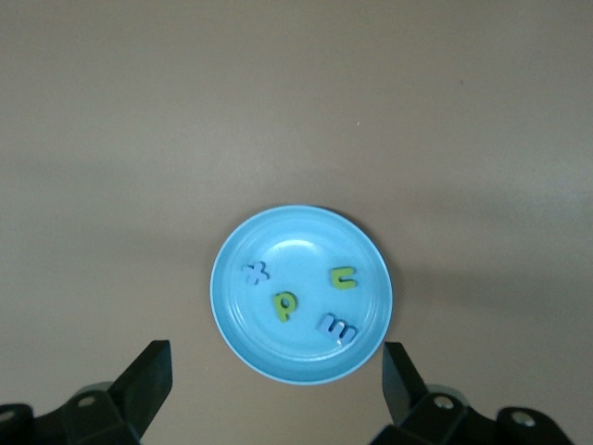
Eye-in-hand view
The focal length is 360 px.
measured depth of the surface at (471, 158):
0.368 m
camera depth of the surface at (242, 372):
0.434 m
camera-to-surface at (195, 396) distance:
0.448 m
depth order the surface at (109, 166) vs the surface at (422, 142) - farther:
the surface at (109, 166)
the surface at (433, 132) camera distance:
0.371 m
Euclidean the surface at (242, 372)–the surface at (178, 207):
0.213 m
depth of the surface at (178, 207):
0.424 m
